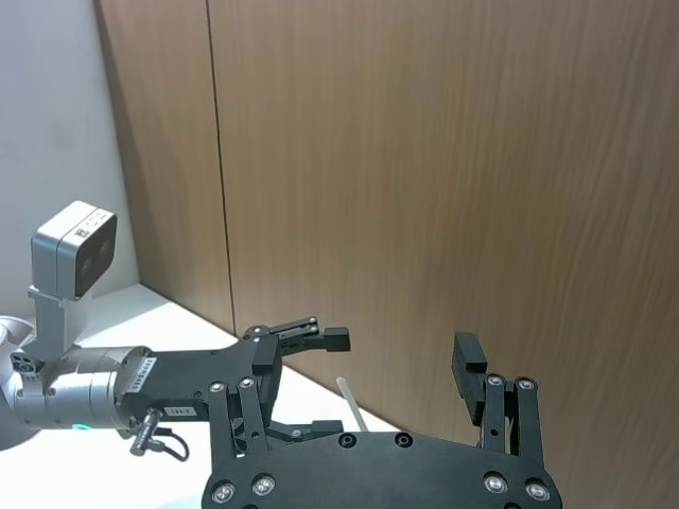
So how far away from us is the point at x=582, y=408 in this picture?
407 mm
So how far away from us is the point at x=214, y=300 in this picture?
803 mm
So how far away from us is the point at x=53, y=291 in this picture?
224 mm
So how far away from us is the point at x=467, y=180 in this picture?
417 mm
